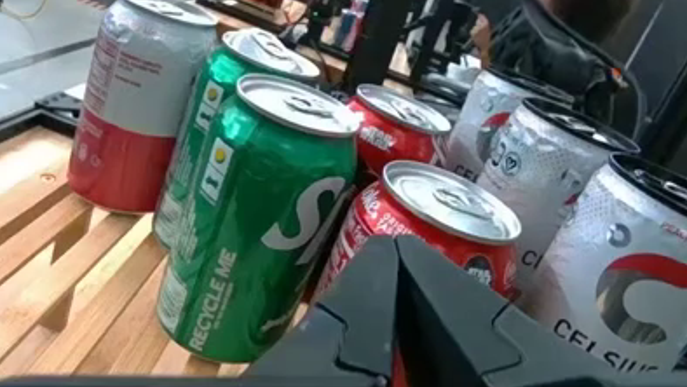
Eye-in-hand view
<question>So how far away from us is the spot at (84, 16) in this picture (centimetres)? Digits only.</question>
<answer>395.5</answer>
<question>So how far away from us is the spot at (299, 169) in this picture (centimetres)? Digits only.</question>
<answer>21.6</answer>
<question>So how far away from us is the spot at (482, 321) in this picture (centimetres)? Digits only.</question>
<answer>7.0</answer>
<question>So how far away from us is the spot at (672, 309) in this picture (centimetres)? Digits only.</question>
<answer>17.7</answer>
